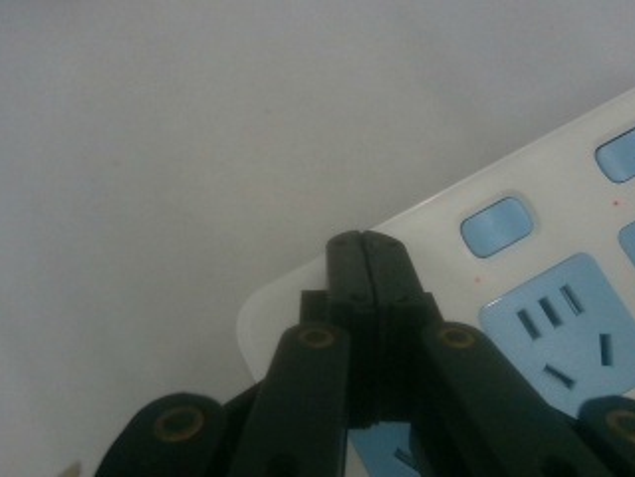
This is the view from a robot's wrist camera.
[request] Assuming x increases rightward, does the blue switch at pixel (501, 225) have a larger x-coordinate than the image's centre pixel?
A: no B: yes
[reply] B
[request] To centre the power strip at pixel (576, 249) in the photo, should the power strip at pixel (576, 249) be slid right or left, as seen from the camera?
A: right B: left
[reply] B
